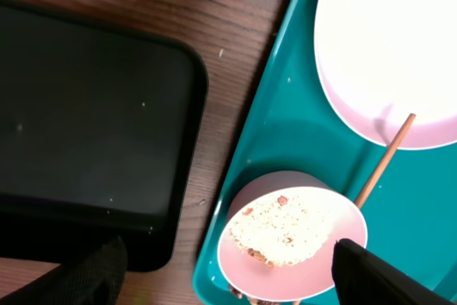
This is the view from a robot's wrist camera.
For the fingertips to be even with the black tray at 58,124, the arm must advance 12.8cm.
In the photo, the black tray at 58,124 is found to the left of the gripper.
